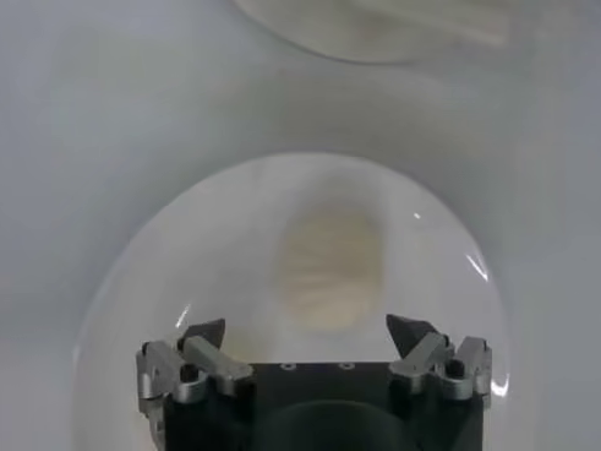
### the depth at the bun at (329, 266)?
29.6 cm

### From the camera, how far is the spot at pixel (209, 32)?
28.6 cm

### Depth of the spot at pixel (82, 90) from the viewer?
26.2 cm

